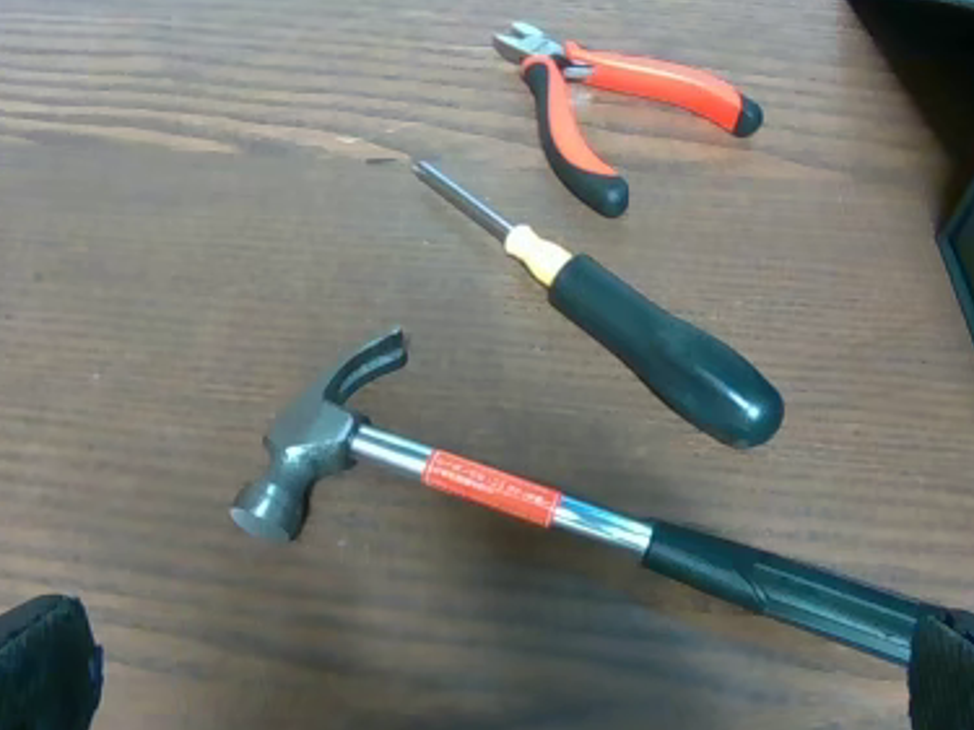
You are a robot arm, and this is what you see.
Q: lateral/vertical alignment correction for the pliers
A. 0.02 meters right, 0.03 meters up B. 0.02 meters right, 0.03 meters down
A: A. 0.02 meters right, 0.03 meters up
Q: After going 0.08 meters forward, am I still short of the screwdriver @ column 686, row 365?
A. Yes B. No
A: A. Yes
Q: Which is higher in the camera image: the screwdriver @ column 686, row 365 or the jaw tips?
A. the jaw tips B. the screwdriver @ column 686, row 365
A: B. the screwdriver @ column 686, row 365
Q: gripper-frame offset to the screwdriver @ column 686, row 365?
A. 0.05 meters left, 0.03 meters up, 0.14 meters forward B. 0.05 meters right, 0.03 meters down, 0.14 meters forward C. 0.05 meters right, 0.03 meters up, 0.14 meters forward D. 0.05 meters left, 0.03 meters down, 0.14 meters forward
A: B. 0.05 meters right, 0.03 meters down, 0.14 meters forward
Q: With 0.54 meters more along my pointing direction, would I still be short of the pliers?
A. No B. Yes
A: A. No
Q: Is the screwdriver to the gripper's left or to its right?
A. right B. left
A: A. right
